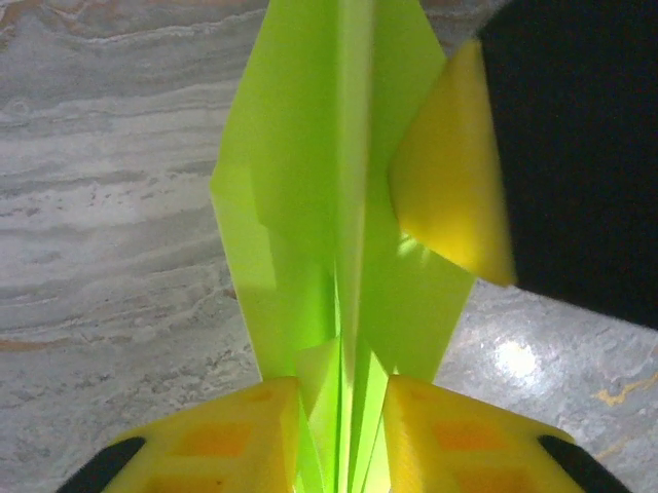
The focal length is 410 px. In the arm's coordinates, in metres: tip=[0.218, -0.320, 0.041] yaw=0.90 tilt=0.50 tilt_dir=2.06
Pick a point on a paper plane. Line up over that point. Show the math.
Paper plane: pixel (319, 195)
Going straight down, the gripper lands at: (339, 398)
Gap right in the picture ≈ -0.005 m
Gap up in the picture ≈ 0.045 m
Picture right, in the arm's axes = (cos(yaw), sin(yaw)) = (cos(0.90), sin(0.90)) = (0.622, 0.783)
Picture up, in the arm's axes = (-sin(yaw), cos(yaw)) = (-0.783, 0.622)
Move = gap right · picture right + gap up · picture up = -0.005 · (0.622, 0.783) + 0.045 · (-0.783, 0.622) = (-0.038, 0.024) m
New position = tip + move = (0.218, -0.320) + (-0.038, 0.024) = (0.180, -0.296) m
Length of the move = √((-0.038)² + 0.024²) = 0.045 m
Lined up before moving (within 0.02 m)? 0.045 ≥ 0.02, so no
